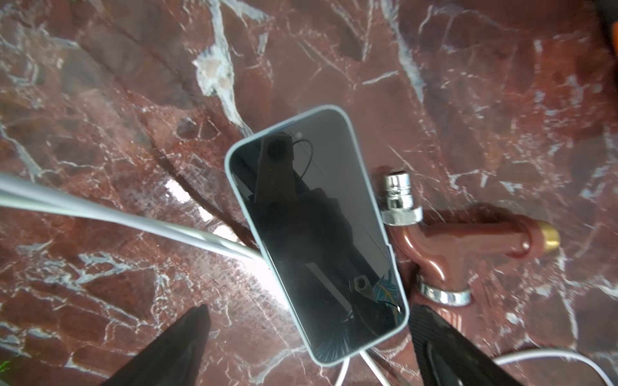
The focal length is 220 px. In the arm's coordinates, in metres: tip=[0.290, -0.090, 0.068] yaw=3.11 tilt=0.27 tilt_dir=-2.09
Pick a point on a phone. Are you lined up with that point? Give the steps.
Phone: at (297, 174)
Spot straight below the gripper: (300, 264)
Offset right in the image ≈ -0.002 m
Offset up in the image ≈ 0.051 m
Image right, in the arm's axes = (cos(yaw), sin(yaw)) = (cos(3.11), sin(3.11)) = (-1.000, 0.032)
Image up, in the arm's axes = (-sin(yaw), cos(yaw)) = (-0.032, -1.000)
Move = offset right · image right + offset up · image up = -0.002 · (-1.000, 0.032) + 0.051 · (-0.032, -1.000) = (0.000, -0.051) m
Goal = tip + move = (0.290, -0.090) + (0.000, -0.051) = (0.290, -0.141) m
Distance to move = √(0.000² + (-0.051)²) = 0.051 m
Lined up (within 0.02 m)? 0.051 ≥ 0.02, so no
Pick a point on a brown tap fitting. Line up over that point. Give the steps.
Brown tap fitting: at (438, 245)
Spot straight below the gripper: (300, 264)
Offset right in the image ≈ 0.083 m
Offset up in the image ≈ 0.011 m
Image right, in the arm's axes = (cos(yaw), sin(yaw)) = (cos(3.11), sin(3.11)) = (-1.000, 0.032)
Image up, in the arm's axes = (-sin(yaw), cos(yaw)) = (-0.032, -1.000)
Move = offset right · image right + offset up · image up = 0.083 · (-1.000, 0.032) + 0.011 · (-0.032, -1.000) = (-0.083, -0.008) m
Goal = tip + move = (0.290, -0.090) + (-0.083, -0.008) = (0.207, -0.098) m
Distance to move = √((-0.083)² + (-0.008)²) = 0.083 m
Lined up before moving (within 0.02 m)? 0.083 ≥ 0.02, so no
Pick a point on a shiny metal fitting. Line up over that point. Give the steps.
Shiny metal fitting: at (400, 215)
Spot straight below the gripper: (300, 264)
Offset right in the image ≈ 0.058 m
Offset up in the image ≈ 0.029 m
Image right, in the arm's axes = (cos(yaw), sin(yaw)) = (cos(3.11), sin(3.11)) = (-1.000, 0.032)
Image up, in the arm's axes = (-sin(yaw), cos(yaw)) = (-0.032, -1.000)
Move = offset right · image right + offset up · image up = 0.058 · (-1.000, 0.032) + 0.029 · (-0.032, -1.000) = (-0.059, -0.027) m
Goal = tip + move = (0.290, -0.090) + (-0.059, -0.027) = (0.231, -0.117) m
Distance to move = √((-0.059)² + (-0.027)²) = 0.065 m
Lined up before moving (within 0.02 m)? 0.065 ≥ 0.02, so no
